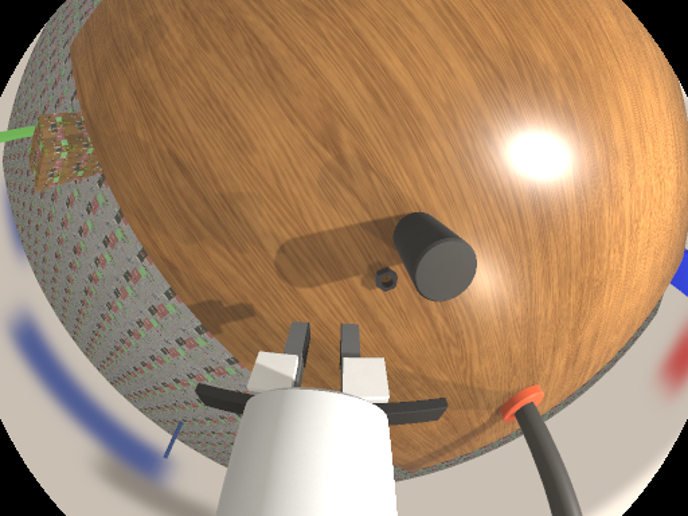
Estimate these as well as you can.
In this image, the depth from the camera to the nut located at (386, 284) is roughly 0.188 m.
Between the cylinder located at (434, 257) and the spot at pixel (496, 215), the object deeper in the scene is the spot at pixel (496, 215).
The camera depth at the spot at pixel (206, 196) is 0.163 m.
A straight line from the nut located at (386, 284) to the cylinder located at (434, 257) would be 0.078 m long.
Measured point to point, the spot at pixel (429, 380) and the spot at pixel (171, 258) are 0.313 m apart.
